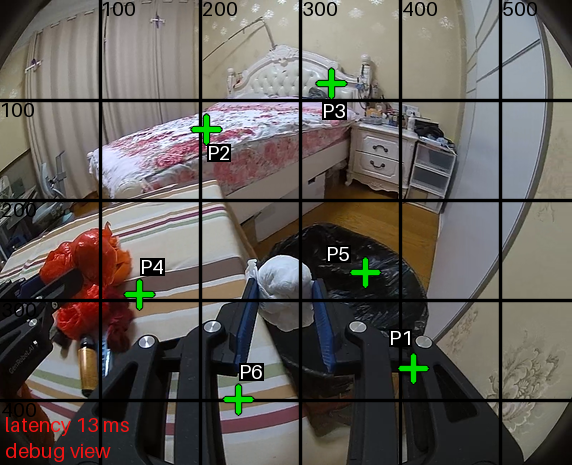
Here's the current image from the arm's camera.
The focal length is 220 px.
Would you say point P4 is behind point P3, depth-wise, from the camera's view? No
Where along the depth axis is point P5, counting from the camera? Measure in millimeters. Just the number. 371
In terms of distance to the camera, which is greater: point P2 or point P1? point P2
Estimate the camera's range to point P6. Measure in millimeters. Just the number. 131
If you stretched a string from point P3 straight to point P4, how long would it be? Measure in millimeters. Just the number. 2245
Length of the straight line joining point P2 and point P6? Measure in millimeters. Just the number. 1136
